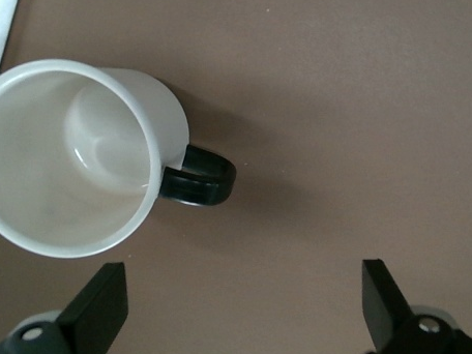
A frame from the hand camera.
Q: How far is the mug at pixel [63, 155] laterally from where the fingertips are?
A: 13 centimeters left, more or less.
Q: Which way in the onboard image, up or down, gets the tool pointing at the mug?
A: Looks like up.
